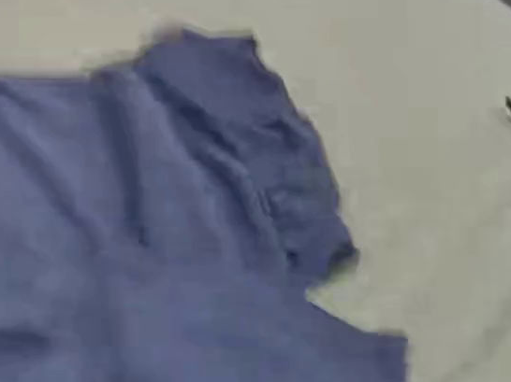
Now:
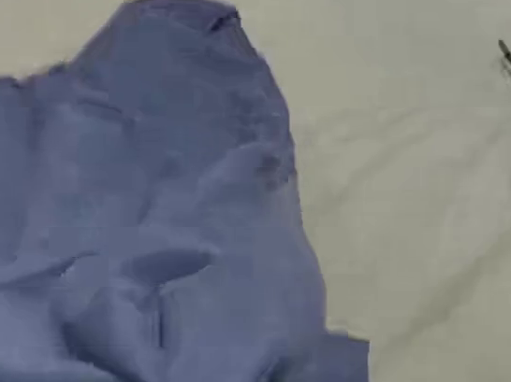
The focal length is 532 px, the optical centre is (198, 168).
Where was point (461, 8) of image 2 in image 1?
[466, 67]
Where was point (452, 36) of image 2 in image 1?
[460, 94]
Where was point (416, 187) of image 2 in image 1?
[443, 235]
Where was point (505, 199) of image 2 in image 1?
out of view
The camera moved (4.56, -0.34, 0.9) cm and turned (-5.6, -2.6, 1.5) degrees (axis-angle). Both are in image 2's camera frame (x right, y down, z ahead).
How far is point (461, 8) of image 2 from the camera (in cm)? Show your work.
Match in image 1: (466, 67)
Lens distortion: too large to triangulate
Depth ≈ 57.5 cm
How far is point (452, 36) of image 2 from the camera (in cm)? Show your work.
Match in image 1: (460, 94)
Lens distortion: too large to triangulate
Depth ≈ 51.2 cm
